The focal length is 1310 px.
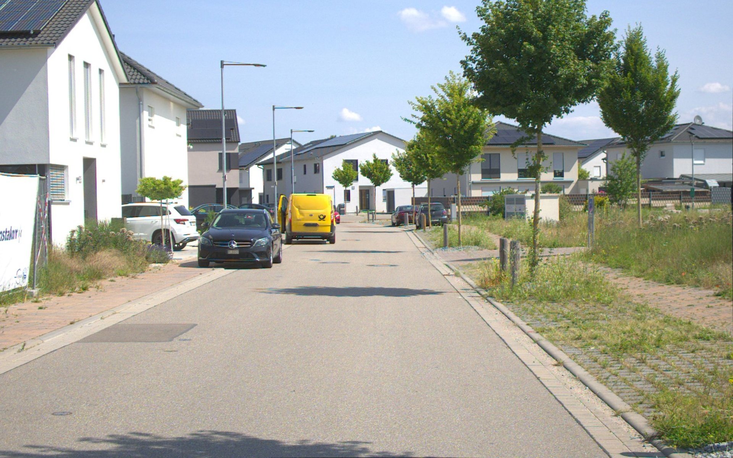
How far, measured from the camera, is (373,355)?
43.9ft

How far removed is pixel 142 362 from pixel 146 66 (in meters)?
37.1

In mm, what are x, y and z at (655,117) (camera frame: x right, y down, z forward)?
(7787, -2847, 34968)

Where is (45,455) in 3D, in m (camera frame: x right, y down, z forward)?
(-1.95, 1.40, 7.98)

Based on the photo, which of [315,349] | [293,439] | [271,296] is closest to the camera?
[293,439]

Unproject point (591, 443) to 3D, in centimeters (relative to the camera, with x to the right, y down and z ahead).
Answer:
(148, 142, 851)

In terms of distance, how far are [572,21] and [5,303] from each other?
10.0m

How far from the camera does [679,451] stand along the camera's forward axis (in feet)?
26.4

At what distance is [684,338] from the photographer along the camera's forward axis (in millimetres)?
13837

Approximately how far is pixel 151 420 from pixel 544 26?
1370 cm

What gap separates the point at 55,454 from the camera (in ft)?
26.3

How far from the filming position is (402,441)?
8453mm

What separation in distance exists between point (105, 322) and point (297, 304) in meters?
3.75

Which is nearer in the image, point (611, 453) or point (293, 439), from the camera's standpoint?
point (611, 453)

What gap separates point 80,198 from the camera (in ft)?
116

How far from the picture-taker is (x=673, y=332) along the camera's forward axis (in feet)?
48.1

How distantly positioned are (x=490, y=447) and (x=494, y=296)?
12961mm

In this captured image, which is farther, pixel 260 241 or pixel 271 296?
pixel 260 241

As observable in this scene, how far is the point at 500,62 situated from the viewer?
22.2 meters

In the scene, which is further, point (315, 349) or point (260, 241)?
point (260, 241)

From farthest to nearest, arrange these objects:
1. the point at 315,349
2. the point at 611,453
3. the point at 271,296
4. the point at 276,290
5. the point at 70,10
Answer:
the point at 70,10 > the point at 276,290 > the point at 271,296 > the point at 315,349 > the point at 611,453

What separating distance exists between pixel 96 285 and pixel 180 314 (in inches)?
201

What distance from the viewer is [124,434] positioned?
8613 mm
